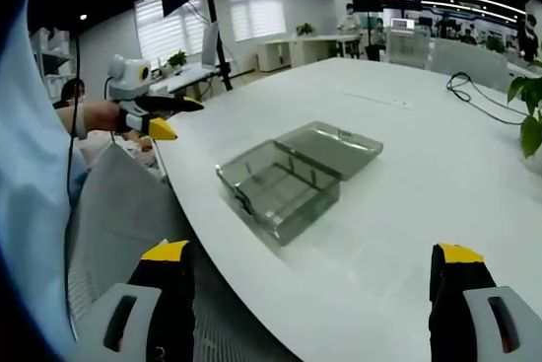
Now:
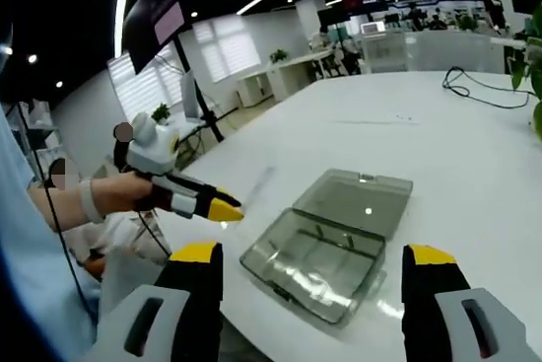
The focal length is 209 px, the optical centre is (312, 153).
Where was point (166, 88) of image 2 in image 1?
[188, 37]
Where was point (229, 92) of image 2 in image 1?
[249, 53]
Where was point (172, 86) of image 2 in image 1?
[195, 36]
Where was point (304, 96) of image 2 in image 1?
[317, 67]
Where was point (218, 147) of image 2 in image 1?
[224, 94]
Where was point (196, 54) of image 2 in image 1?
[225, 10]
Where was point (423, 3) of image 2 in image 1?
[459, 15]
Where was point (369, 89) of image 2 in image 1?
[378, 73]
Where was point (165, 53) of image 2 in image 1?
[195, 3]
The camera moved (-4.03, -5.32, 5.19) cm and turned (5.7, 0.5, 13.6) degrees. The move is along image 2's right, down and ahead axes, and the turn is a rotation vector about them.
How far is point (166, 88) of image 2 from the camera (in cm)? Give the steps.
Same point in image 1: (188, 37)
Lens distortion: too large to triangulate
Depth by eye ≈ 358.4 cm
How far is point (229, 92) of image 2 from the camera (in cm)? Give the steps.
Same point in image 1: (249, 53)
Lens distortion: too large to triangulate
Depth by eye ≈ 463.5 cm
